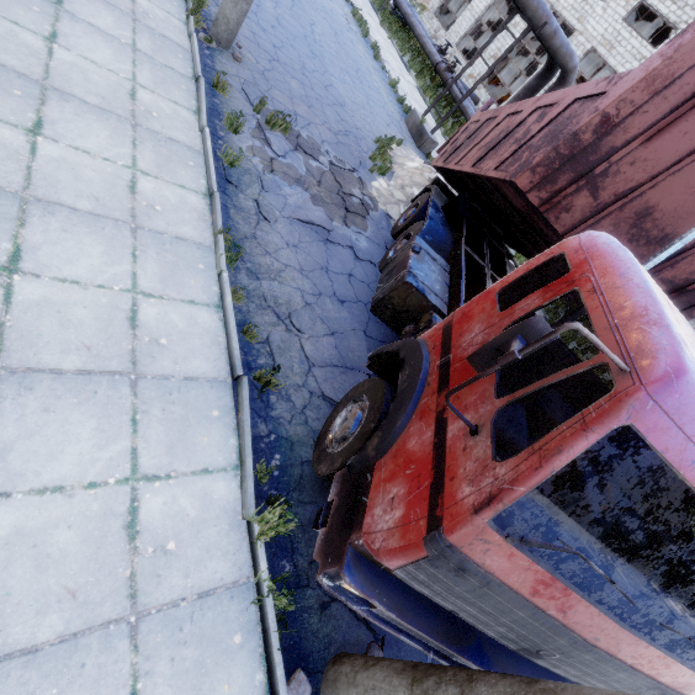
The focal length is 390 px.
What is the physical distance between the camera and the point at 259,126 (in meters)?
7.74

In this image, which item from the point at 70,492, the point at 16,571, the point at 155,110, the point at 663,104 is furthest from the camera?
the point at 155,110

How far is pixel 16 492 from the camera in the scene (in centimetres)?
308

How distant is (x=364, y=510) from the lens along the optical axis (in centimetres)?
308

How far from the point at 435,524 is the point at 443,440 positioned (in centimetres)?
59

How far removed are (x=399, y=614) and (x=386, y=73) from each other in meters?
19.9

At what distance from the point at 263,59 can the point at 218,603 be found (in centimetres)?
1102

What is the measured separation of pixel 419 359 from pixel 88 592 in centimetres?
314

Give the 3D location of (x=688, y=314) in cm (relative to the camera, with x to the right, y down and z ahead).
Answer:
(451, -44, 499)

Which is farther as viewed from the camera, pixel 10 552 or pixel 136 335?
pixel 136 335

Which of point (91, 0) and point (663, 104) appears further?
point (91, 0)

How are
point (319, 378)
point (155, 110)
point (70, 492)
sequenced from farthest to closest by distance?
1. point (155, 110)
2. point (319, 378)
3. point (70, 492)

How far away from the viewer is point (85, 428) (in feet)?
11.6

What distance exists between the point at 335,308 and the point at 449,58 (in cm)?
2924

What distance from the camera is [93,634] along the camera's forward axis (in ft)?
9.78

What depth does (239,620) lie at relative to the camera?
3.57 meters

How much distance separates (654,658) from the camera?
278cm

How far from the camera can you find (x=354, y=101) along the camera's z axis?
12239 mm

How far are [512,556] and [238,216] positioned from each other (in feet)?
18.5

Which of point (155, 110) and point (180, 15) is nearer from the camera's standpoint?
point (155, 110)

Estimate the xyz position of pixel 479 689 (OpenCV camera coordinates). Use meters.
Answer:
(0.90, 2.29, 2.73)

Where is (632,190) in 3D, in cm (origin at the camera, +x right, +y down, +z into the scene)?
(320, -177, 419)

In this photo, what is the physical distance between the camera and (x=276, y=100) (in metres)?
8.84
